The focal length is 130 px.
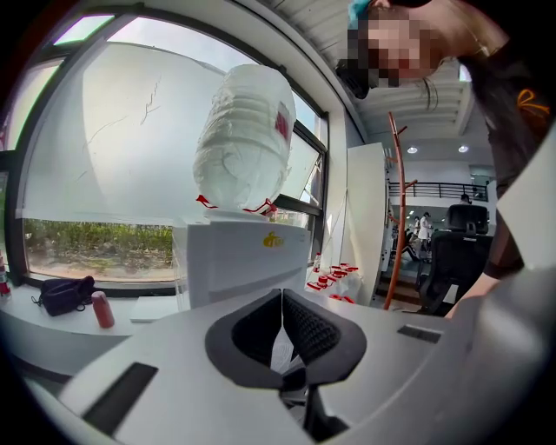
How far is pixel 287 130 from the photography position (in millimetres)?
321

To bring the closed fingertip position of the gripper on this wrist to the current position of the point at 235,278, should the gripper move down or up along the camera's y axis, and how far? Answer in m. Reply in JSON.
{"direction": "down", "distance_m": 0.030}

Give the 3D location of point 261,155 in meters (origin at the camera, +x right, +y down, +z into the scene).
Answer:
(-0.038, -0.149, 0.265)

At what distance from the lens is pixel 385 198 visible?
1.09m

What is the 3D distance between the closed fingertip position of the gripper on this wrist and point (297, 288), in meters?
0.26

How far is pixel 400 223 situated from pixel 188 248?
0.94 m

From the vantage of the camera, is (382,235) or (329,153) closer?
(382,235)

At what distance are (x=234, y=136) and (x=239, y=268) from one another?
0.26 meters

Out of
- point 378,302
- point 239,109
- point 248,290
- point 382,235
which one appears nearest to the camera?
point 248,290

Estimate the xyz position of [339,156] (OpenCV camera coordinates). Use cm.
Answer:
(72.6, -82.8, 141.8)

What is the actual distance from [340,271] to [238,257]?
1.02 m

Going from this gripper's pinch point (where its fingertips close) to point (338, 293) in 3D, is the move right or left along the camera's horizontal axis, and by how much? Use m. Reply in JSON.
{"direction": "right", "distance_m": 0.433}

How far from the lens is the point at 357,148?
126.9 centimetres

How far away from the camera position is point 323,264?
4.776ft

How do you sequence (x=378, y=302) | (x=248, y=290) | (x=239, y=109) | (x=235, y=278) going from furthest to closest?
(x=378, y=302)
(x=239, y=109)
(x=248, y=290)
(x=235, y=278)

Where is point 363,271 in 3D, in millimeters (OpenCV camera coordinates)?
(873, 497, 1190)

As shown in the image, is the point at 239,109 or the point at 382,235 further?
the point at 382,235

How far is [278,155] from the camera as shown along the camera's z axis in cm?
29.5

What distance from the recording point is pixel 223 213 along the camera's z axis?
0.26 m

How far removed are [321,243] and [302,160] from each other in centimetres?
98.4

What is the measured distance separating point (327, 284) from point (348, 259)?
25.17 inches

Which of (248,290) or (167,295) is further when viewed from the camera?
(167,295)

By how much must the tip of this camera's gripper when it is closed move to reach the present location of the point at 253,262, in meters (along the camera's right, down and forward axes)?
(-0.051, 0.009, 0.098)

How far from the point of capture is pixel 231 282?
181mm

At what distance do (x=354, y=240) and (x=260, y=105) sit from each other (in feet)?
4.62

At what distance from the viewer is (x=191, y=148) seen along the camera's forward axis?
64.5 centimetres

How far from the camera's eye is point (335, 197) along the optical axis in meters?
1.44
